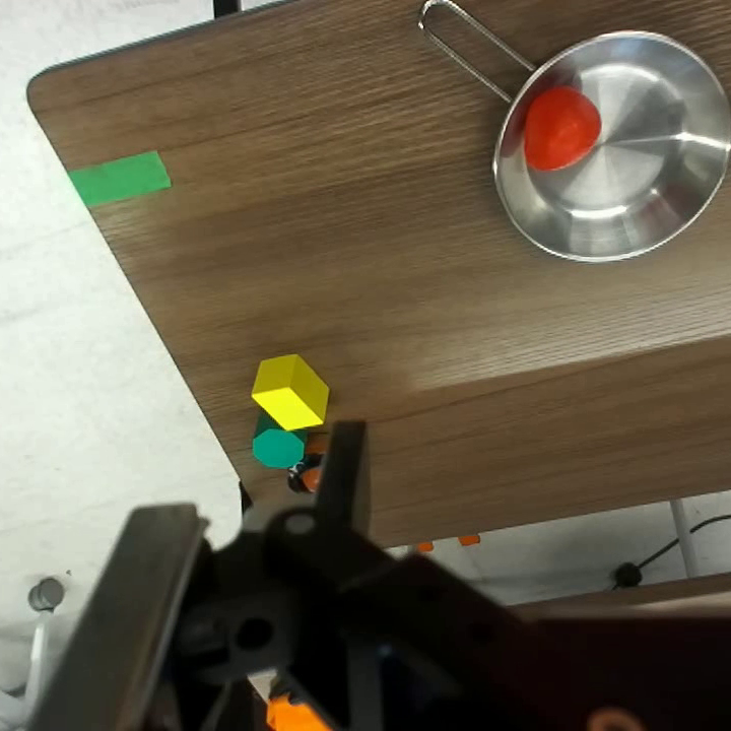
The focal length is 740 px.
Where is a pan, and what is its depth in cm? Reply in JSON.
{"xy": [644, 169], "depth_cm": 45.1}
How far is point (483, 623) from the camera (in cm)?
8.5
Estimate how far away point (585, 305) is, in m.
0.51
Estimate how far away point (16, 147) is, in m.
1.08
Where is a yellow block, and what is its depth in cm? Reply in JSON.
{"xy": [289, 394], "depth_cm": 51.1}
